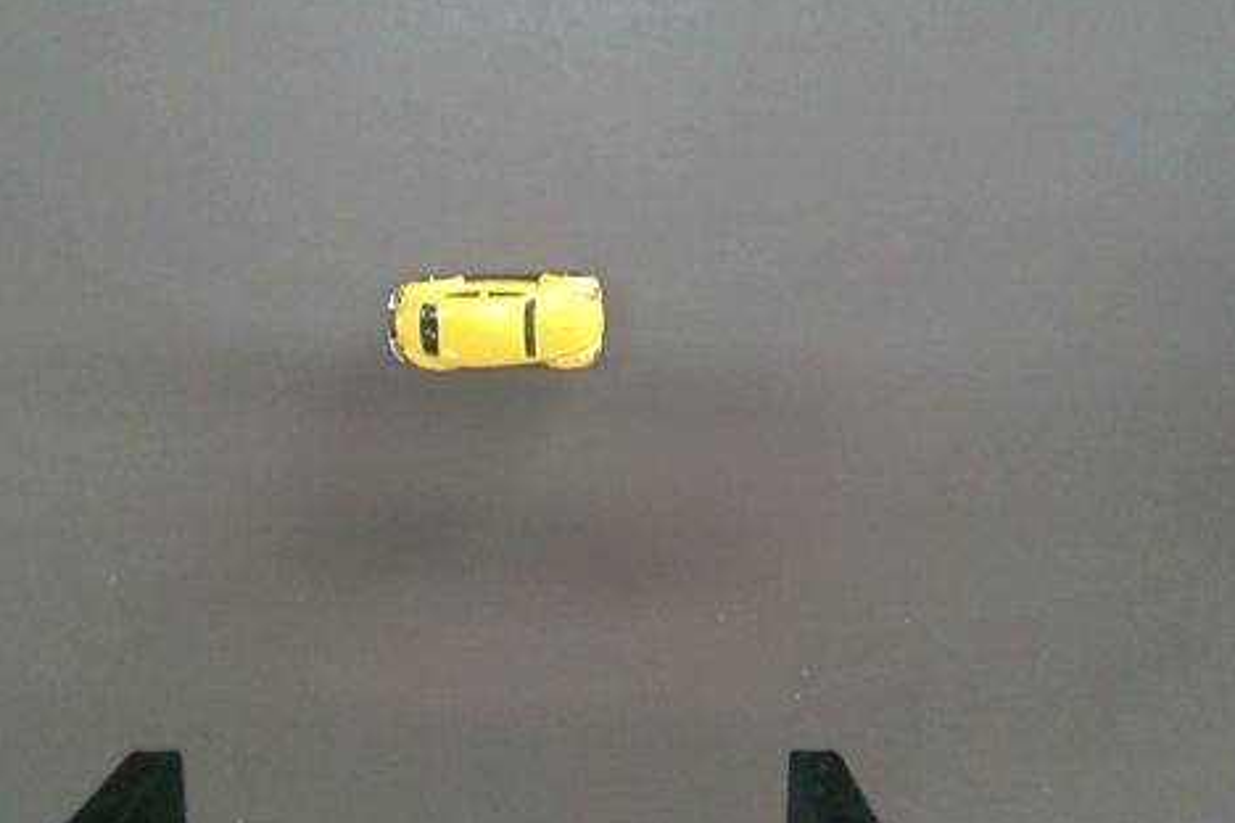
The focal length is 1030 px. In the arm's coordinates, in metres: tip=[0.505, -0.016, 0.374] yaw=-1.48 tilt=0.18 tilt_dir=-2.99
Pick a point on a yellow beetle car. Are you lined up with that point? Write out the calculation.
Yellow beetle car: pixel (542, 317)
Where the gripper would land: (524, 315)
Gap right in the image ≈ 0.009 m
Gap up in the image ≈ -0.002 m
Image right, in the arm's axes = (cos(yaw), sin(yaw)) = (cos(-1.48), sin(-1.48)) = (0.091, -0.996)
Image up, in the arm's axes = (-sin(yaw), cos(yaw)) = (0.996, 0.091)
Move = gap right × image right + gap up × image up = 0.009 × (0.091, -0.996) + (-0.002) × (0.996, 0.091) = (-0.001, -0.009) m
Goal = tip + move = (0.505, -0.016) + (-0.001, -0.009) = (0.504, -0.025) m
Length of the move = √((-0.001)² + (-0.009)²) = 0.009 m
Lined up (within 0.02 m)? 0.009 < 0.02, so yes
